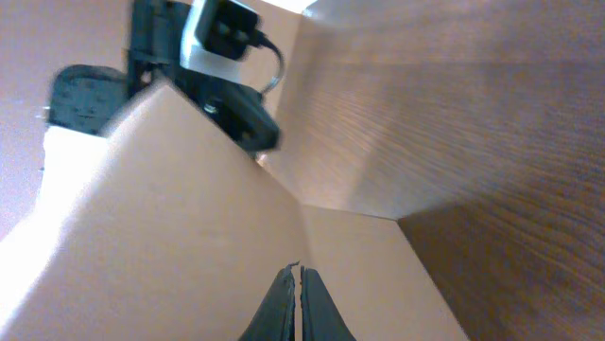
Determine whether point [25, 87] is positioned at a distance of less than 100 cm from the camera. yep
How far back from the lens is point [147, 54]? 30.5 cm
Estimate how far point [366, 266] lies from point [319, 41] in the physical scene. 53.4 cm
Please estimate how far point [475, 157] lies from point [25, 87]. 85.9 cm
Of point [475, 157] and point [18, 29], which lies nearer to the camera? point [475, 157]
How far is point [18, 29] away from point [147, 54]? 58.2 cm
